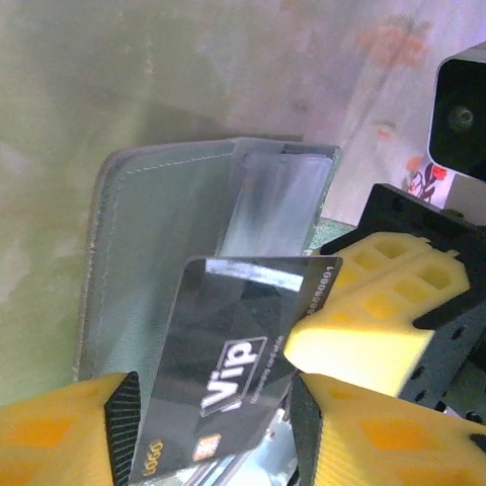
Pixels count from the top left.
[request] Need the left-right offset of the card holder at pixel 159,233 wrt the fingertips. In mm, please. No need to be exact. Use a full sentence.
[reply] For the fingers to line up with the card holder at pixel 159,233, the hand should shift 17 millimetres to the left.
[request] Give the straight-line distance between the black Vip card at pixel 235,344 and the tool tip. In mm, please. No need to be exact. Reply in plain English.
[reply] Straight-line range from the fingertips to the black Vip card at pixel 235,344: 23 millimetres.
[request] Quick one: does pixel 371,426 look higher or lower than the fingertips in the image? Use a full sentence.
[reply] Pixel 371,426 is lower in the image.
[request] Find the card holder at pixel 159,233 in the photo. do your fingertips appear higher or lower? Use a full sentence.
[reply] In the photo, the fingertips appear lower than the card holder at pixel 159,233.
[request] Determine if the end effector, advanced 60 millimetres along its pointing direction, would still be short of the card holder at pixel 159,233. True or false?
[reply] False
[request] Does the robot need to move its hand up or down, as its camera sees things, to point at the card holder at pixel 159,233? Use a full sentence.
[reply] For the fingers to point right at the card holder at pixel 159,233, the wrist-cam view says move up.
